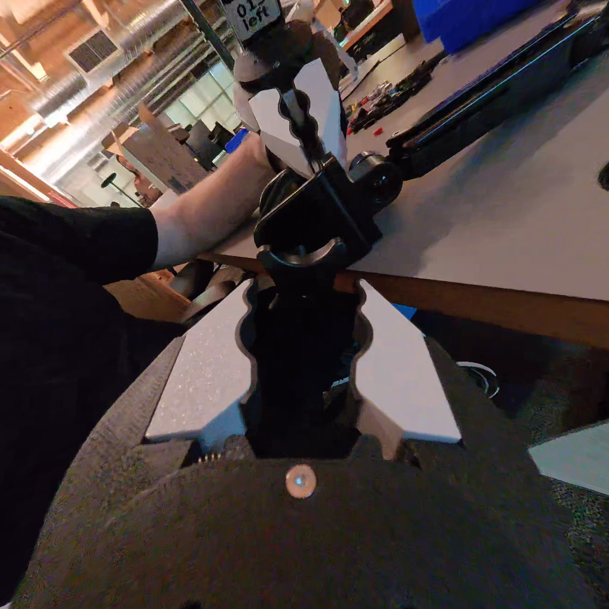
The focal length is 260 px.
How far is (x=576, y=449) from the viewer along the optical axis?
0.344 m

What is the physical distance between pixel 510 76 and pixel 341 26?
3.631 metres

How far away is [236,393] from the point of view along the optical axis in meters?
0.071

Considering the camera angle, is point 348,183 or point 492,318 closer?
point 492,318

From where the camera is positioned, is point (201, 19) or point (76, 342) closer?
point (76, 342)

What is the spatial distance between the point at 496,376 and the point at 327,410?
54.9 centimetres

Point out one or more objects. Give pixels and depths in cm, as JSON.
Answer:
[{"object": "blue bin", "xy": [461, 23], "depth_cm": 27.7}, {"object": "bracket", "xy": [316, 211], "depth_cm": 15.0}, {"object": "knob", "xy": [301, 260], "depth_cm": 12.7}]

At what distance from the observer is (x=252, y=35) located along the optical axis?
22.1 centimetres

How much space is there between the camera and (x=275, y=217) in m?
0.151

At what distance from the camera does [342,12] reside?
2.982 metres

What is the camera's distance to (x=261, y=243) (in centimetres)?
16.2

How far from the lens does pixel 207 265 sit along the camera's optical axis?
1.572 meters

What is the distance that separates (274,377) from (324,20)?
2.544 m

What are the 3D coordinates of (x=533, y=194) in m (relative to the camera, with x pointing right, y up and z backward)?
(0.107, 0.051, -0.119)

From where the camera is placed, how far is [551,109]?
145 millimetres

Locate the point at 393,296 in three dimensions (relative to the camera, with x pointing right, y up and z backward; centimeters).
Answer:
(5.5, 0.5, -16.0)

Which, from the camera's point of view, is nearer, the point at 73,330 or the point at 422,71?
the point at 73,330

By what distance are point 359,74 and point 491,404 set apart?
32.99 inches
